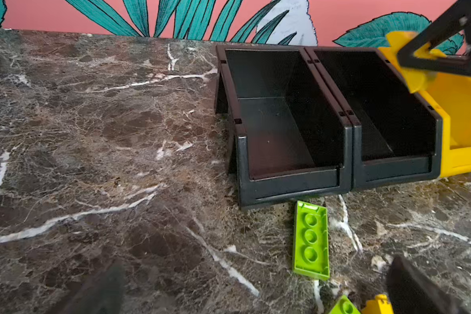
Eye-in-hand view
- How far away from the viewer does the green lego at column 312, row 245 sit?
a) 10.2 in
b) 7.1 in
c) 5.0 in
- a)
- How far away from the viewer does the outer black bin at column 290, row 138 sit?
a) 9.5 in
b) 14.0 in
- b)
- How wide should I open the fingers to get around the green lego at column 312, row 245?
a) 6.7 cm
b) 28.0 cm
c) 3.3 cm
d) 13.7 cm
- c)
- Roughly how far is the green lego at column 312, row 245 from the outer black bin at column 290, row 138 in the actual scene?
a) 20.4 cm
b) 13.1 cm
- b)
